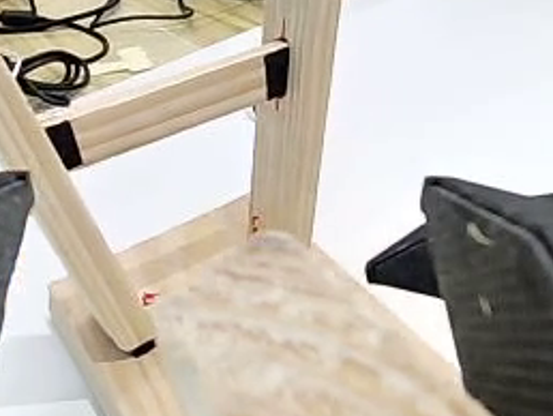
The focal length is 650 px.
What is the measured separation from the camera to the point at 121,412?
11.27 inches

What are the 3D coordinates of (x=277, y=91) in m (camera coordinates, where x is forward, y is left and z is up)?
(0.260, 0.000, 0.048)

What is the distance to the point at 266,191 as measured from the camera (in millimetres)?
278

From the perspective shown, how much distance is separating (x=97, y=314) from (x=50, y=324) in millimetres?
92

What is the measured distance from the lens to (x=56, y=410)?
1.033 ft

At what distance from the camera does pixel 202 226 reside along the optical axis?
0.353 metres

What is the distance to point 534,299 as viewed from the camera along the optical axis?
0.069 meters

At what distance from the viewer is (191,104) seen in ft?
0.790

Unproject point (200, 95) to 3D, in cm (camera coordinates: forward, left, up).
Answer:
(24.2, 2.9, 4.3)

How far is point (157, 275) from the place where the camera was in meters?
0.331

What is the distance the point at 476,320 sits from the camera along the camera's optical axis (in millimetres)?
85

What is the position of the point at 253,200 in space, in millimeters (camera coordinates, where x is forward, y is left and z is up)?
(285, 10, 4)

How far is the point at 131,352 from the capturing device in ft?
0.982
